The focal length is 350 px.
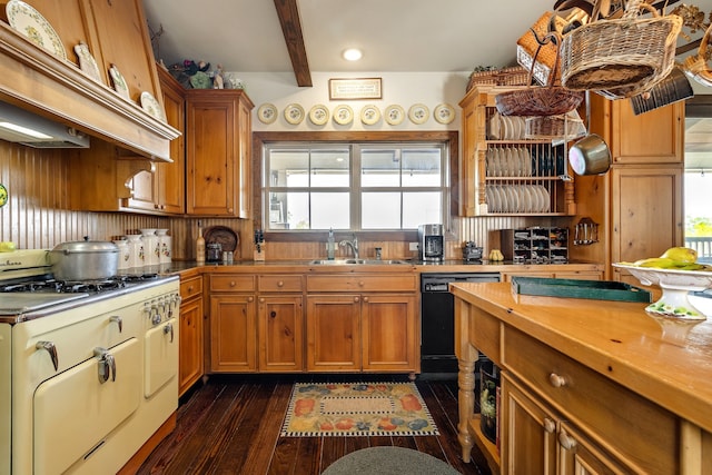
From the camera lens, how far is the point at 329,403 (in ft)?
7.93

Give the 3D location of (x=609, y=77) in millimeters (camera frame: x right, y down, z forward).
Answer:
(853, -540, 1167)

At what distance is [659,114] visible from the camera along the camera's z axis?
8.77 ft

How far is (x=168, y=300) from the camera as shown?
2.05 m

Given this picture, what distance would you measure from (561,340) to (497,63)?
314 cm

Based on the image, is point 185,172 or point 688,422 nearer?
point 688,422

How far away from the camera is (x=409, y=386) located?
8.86ft

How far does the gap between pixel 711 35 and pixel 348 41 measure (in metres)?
2.24

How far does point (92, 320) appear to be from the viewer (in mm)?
1420

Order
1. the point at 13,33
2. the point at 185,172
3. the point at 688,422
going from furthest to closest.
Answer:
the point at 185,172, the point at 13,33, the point at 688,422

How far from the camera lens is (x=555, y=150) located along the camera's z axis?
316 centimetres

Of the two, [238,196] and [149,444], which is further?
[238,196]

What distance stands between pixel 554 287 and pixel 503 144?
7.12ft

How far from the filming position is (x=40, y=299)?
4.17ft

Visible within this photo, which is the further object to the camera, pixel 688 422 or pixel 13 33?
pixel 13 33

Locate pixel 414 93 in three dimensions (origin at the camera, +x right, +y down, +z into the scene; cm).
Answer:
(57, -141, 340)

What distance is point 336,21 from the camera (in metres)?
2.56

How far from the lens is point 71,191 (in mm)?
2238

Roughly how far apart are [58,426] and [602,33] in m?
2.21

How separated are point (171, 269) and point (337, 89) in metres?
2.21

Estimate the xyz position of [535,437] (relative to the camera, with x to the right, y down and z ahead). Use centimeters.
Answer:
(56, 62, 107)

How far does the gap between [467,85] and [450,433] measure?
9.72 feet

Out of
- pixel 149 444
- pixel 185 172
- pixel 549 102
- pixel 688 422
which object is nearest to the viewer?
pixel 688 422
